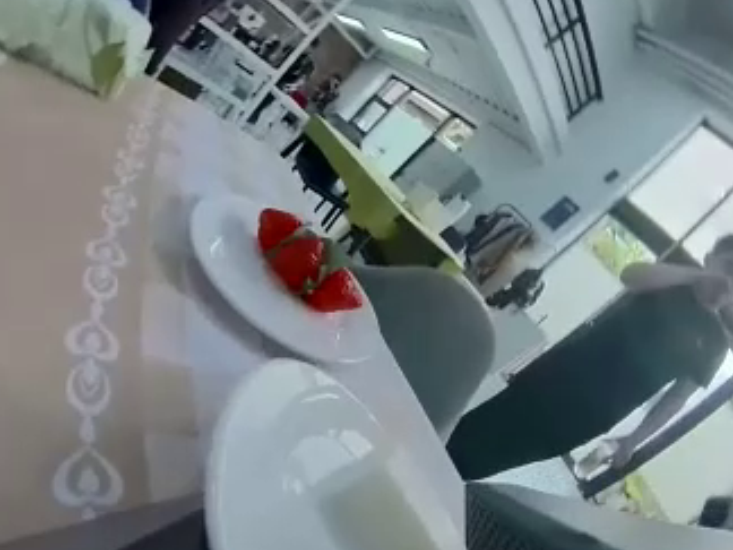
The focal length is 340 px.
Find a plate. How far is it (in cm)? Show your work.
Location: (222, 222)
Opposite edges: (195, 209), (358, 358)
Size in the image = sqrt((358 - 195)^2 + (358 - 209)^2) = 221 px
Physical size ≈ 13.2 cm
Depth = focal length * physical size / size in the image = 340 * 13.2 / 221 = 20.3 cm
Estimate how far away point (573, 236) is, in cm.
361.0
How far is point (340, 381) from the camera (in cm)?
19.2
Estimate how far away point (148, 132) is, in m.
0.214
